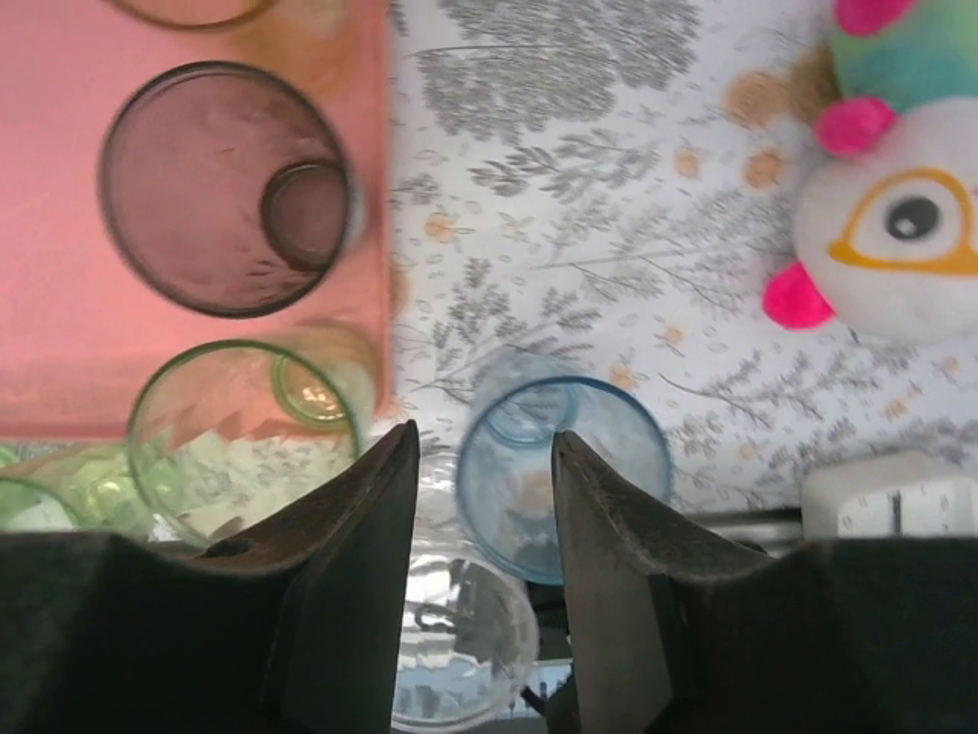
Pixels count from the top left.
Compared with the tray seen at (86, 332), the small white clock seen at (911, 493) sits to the right in the photo.
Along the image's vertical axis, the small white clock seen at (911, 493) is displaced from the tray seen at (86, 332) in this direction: down.
